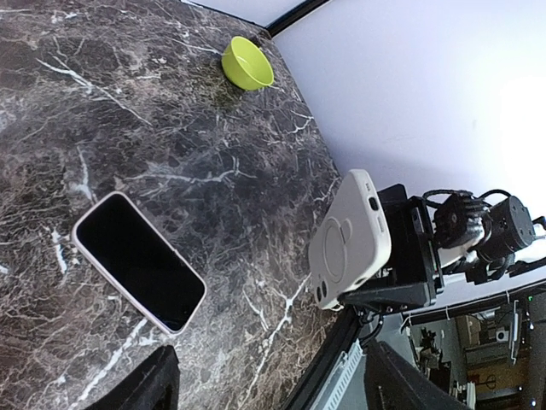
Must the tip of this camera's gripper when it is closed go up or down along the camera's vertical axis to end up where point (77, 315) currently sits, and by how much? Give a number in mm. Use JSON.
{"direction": "down", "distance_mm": 43}

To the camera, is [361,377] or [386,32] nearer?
[361,377]

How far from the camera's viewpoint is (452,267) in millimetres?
273

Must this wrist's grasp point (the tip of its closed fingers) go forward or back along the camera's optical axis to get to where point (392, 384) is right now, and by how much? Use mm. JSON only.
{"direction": "back", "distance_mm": 26}

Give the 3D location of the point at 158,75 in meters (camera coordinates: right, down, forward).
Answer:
(-0.154, -0.186, 0.372)

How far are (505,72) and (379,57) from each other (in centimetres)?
34.9

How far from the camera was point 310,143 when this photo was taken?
26.92 inches

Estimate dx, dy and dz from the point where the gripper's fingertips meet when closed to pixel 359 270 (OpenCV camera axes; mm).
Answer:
(64, -8, 107)

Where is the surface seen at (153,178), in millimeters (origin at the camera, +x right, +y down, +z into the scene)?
(-130, -32, 323)

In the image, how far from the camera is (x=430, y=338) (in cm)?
356.6

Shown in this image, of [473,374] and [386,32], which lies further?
[473,374]

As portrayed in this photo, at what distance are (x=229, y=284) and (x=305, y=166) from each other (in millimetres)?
348

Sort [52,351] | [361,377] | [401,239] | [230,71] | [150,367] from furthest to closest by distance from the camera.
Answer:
[361,377] → [230,71] → [401,239] → [52,351] → [150,367]

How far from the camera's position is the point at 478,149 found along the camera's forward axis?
1.998 ft

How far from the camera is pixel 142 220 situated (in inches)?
11.25

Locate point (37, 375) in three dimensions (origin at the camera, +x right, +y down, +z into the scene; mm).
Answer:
(-188, 139, 161)

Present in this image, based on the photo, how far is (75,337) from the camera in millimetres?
200

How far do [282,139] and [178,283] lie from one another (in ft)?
1.257

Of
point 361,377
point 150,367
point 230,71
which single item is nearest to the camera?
point 150,367

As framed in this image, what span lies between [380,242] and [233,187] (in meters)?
0.281

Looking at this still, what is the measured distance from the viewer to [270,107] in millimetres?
589

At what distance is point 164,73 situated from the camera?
1.255 feet

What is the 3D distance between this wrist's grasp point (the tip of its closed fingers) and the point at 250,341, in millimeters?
290

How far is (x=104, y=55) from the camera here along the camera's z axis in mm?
306

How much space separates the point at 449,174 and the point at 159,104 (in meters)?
0.703

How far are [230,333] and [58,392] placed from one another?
21.3cm

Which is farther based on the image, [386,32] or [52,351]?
[386,32]
